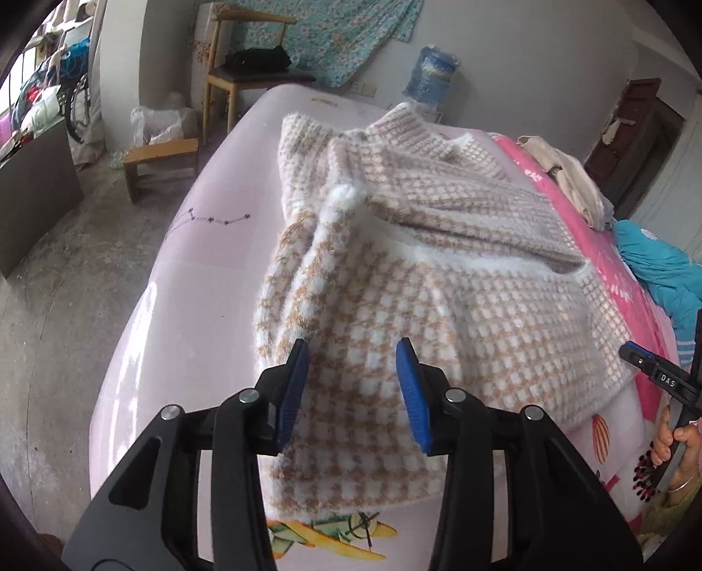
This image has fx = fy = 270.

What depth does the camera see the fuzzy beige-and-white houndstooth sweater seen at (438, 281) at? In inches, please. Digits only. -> 7.1
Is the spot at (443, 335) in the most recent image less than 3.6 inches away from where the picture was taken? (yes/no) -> No
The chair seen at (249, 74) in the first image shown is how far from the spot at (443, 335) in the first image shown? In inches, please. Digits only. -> 42.9
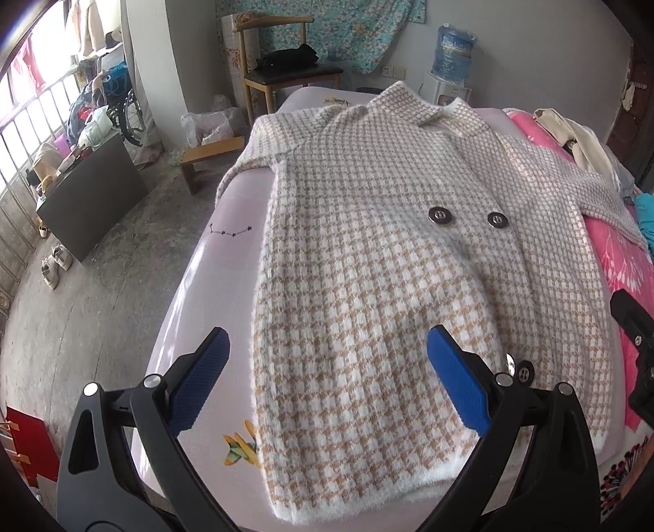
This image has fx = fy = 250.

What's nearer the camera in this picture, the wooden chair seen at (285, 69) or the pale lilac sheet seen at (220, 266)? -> pale lilac sheet
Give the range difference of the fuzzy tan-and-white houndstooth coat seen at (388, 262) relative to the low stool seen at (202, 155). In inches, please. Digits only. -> -25.6
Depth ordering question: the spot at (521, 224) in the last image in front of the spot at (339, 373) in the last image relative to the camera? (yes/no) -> No
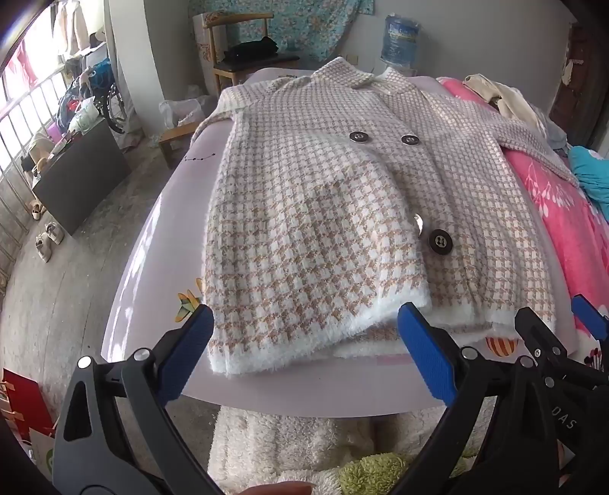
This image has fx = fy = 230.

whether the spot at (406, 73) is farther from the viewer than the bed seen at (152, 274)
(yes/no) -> Yes
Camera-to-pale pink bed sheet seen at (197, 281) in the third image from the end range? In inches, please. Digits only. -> 5.9
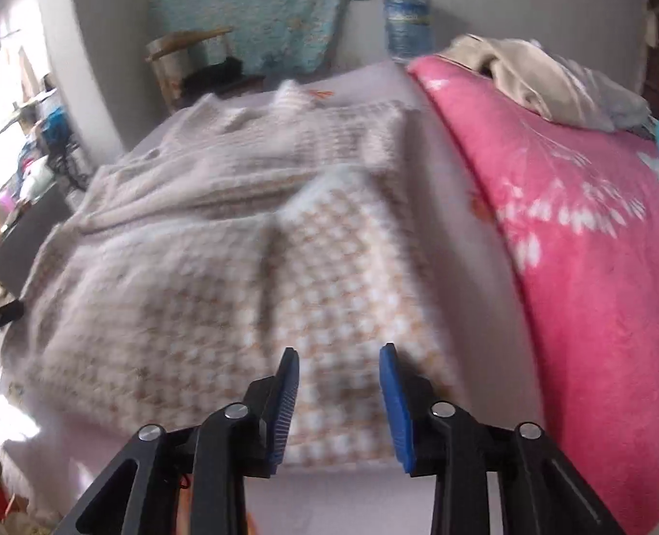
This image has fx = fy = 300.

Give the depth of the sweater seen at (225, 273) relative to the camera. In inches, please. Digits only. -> 6.6
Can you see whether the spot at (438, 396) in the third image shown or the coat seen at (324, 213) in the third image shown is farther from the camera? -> coat seen at (324, 213) in the third image shown
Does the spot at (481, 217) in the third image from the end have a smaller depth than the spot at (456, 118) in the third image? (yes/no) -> Yes
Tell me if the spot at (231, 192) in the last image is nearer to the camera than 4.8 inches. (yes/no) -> No
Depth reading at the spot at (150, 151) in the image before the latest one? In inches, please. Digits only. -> 44.2
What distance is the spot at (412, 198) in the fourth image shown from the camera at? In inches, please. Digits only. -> 7.7
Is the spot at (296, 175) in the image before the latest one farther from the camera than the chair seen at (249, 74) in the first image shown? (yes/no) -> No
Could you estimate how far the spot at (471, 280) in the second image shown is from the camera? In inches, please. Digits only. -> 7.1
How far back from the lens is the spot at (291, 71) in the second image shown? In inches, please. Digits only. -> 34.4
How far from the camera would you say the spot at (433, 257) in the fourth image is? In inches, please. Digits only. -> 6.4
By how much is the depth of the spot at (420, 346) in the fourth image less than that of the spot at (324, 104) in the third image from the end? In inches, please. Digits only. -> 13.0
